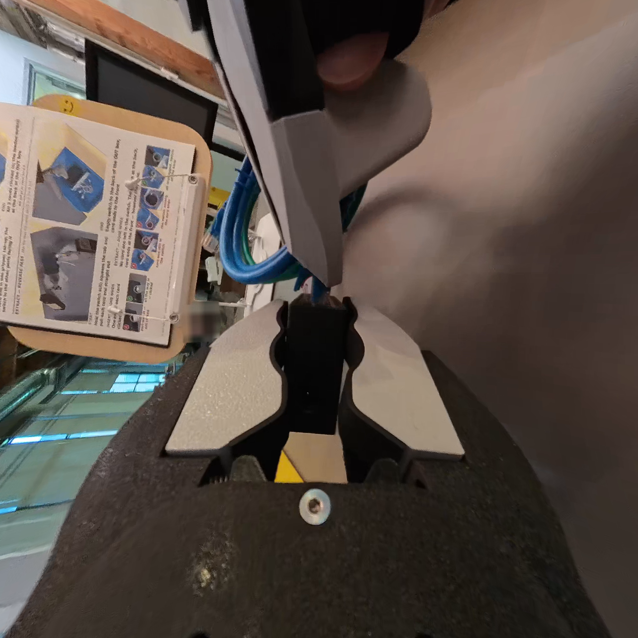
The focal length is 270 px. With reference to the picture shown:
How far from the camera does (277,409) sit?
0.072 meters

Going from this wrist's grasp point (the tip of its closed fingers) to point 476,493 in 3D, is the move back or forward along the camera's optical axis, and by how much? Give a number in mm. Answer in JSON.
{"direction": "back", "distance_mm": 88}

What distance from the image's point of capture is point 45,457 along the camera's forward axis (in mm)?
3804

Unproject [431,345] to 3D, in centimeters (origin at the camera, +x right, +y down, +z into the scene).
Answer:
(7.2, 1.7, 17.2)

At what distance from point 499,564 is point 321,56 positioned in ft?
0.374

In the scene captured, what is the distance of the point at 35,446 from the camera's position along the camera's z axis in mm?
3957

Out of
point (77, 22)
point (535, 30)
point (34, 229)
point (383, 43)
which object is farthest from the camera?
point (77, 22)

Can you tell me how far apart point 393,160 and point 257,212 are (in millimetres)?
575

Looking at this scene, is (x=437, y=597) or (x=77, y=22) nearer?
(x=437, y=597)

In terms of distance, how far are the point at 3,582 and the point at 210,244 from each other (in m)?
3.108

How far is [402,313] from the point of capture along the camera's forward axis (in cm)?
19.7

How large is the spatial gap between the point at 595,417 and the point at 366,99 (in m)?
0.141

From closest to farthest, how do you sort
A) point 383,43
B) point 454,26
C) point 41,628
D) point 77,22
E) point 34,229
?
point 41,628, point 383,43, point 454,26, point 34,229, point 77,22

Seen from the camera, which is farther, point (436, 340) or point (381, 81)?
point (436, 340)

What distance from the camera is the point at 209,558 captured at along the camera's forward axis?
4.3 cm

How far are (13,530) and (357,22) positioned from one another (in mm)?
4001

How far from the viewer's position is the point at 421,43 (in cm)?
21.2

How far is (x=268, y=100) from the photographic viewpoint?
0.208 feet

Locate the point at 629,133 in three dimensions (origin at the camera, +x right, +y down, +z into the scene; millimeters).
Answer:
(122, -73, 105)

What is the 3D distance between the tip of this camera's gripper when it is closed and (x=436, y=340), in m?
0.083

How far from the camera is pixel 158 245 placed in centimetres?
37.5

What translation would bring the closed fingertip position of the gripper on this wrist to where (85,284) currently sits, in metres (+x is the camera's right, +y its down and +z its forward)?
(-0.321, -0.039, 0.226)

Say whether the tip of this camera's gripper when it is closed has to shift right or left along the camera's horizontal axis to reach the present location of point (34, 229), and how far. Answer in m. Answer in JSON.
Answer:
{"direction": "left", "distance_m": 0.378}

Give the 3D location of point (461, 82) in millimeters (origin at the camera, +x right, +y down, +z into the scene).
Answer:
(93, -155, 176)

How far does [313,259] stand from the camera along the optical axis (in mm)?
96

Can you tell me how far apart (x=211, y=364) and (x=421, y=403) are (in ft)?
0.213

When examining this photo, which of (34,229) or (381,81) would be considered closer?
(381,81)
